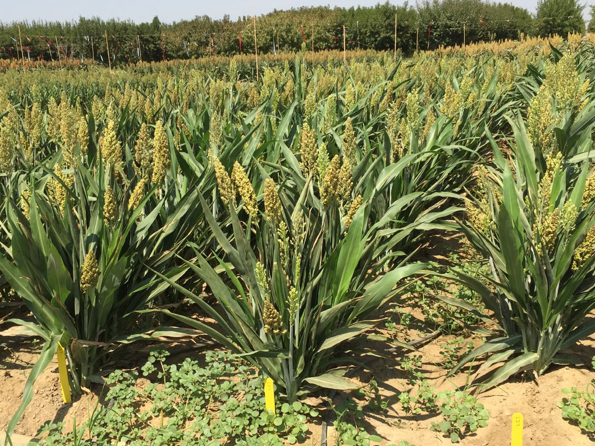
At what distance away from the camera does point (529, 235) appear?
2.30 m

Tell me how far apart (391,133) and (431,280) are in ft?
3.50

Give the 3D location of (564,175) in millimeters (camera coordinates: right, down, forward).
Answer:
(1265, -225, 2490)

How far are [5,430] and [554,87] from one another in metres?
4.65

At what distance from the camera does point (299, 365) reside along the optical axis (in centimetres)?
212

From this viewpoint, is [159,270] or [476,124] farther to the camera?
[476,124]

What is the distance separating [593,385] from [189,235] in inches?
78.5

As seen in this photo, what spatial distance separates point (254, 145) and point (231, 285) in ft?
2.87

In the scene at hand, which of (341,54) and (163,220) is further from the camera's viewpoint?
(341,54)

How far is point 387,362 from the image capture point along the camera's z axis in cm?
261

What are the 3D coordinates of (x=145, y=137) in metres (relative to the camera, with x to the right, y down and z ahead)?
(-0.81, -0.46, 2.72)

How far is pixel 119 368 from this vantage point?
2507 millimetres

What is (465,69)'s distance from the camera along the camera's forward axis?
7.95 meters

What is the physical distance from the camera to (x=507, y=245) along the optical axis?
84.4 inches

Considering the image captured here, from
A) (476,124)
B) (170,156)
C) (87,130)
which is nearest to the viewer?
(87,130)

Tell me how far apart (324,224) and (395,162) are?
1.33 metres

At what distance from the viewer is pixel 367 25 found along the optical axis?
28538 mm

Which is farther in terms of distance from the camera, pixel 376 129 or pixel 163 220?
pixel 376 129

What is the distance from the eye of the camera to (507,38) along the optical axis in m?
32.7

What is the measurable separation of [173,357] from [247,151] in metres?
1.28

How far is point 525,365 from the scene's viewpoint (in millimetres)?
2327

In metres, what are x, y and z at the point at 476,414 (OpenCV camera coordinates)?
(0.73, 0.78, 2.15)

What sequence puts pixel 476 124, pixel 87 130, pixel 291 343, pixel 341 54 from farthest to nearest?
pixel 341 54 → pixel 476 124 → pixel 87 130 → pixel 291 343
